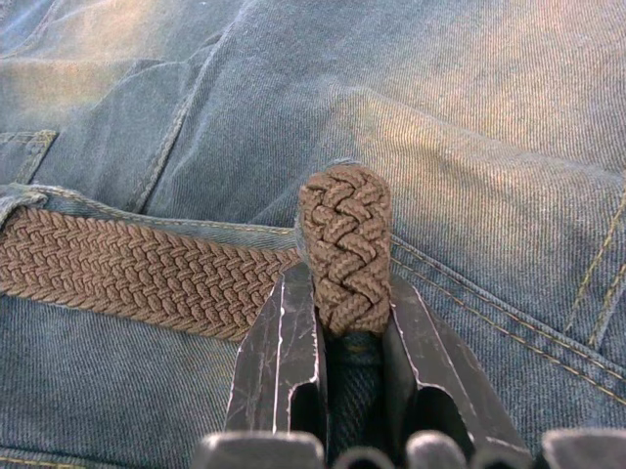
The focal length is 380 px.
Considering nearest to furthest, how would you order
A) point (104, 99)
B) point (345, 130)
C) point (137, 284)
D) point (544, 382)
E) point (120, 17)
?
point (544, 382), point (137, 284), point (345, 130), point (104, 99), point (120, 17)

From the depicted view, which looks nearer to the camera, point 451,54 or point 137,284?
point 137,284

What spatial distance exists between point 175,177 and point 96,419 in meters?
0.09

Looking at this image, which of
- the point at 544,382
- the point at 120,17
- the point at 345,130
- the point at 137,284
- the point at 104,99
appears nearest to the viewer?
the point at 544,382

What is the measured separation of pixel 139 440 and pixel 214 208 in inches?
3.03

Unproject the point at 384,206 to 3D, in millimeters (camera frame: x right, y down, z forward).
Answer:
(15, -5, 79)

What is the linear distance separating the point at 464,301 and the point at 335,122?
7.9 cm

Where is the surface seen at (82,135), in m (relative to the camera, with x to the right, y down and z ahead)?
(-0.117, -0.050, 0.196)

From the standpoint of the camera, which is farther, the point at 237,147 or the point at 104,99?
the point at 104,99

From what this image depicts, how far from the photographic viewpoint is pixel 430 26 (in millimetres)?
167

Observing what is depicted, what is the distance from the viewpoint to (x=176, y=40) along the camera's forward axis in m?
0.22

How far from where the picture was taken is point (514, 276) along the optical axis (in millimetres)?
103

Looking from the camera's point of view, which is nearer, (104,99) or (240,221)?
(240,221)

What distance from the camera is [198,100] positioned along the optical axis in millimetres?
166

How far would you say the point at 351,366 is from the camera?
7.0 cm

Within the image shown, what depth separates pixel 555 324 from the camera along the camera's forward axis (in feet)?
0.31

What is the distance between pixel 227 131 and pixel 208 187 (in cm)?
2.3

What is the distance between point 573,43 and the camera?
0.14m

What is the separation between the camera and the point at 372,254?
0.07 m

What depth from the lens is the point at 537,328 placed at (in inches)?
3.80

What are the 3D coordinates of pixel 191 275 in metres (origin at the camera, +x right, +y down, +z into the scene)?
(-0.035, 0.012, 0.113)

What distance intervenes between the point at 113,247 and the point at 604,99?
167mm

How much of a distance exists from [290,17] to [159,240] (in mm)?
123
